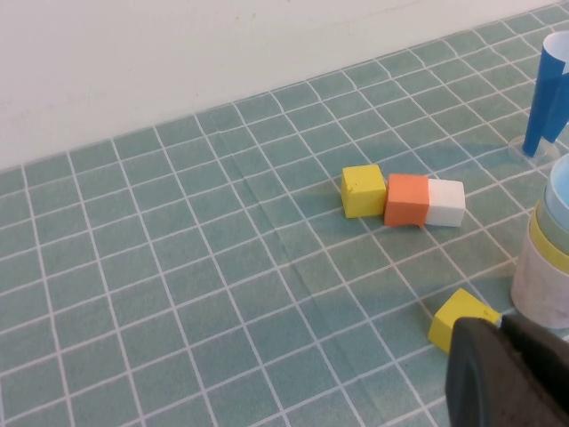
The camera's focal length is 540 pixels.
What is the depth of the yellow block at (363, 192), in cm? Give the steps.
True span ≈ 4.7 cm
Opposite edges: (361, 165), (365, 215)
Span in the image = √((365 − 361)² + (215 − 165)²) = 50 px
Depth = focal length × true span ÷ span in the image = 540 × 4.7 ÷ 50 = 50.8 cm
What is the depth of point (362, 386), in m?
0.412
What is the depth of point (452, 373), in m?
0.115
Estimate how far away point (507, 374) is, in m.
0.089
